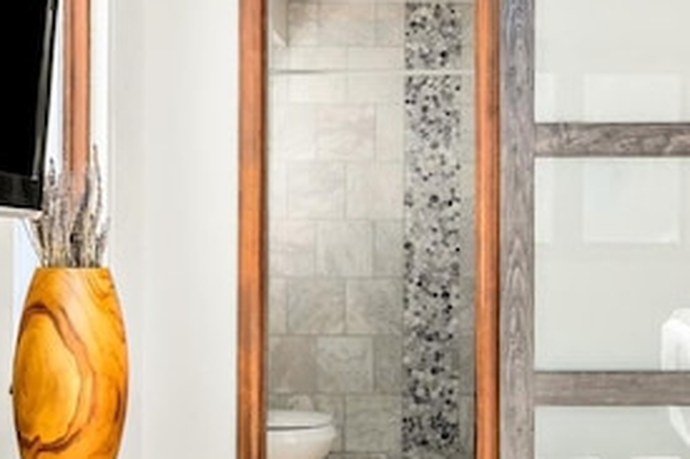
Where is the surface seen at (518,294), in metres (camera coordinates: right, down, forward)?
(0.50, 0.19, 3.47)

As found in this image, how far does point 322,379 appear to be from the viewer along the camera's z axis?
6.24 metres

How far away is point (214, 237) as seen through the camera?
365cm

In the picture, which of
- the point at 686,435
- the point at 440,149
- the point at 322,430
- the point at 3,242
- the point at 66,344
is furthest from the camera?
the point at 440,149

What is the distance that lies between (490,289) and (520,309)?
0.12 meters

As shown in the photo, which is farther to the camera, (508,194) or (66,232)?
(508,194)

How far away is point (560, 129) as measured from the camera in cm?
348

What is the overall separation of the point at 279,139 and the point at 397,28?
82cm

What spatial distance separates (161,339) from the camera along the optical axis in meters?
3.64

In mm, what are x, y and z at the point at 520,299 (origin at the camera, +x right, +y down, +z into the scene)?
(508, 203, 3472)

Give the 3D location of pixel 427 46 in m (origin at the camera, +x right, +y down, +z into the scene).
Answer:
(0.42, -0.92, 6.15)

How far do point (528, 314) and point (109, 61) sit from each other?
1.36 m

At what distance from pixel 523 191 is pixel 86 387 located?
184 cm

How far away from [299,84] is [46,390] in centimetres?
445

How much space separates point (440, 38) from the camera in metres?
6.15

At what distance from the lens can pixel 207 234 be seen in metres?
3.65

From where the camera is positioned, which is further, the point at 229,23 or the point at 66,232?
the point at 229,23

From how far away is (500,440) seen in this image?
347 cm

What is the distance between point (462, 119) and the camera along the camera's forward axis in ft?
20.0

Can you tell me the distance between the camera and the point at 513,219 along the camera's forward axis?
349 centimetres

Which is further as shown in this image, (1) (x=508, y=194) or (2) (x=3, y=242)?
(1) (x=508, y=194)

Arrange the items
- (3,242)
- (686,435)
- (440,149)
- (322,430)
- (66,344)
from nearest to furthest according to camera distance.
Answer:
(66,344), (3,242), (686,435), (322,430), (440,149)

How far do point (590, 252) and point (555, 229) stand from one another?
122mm
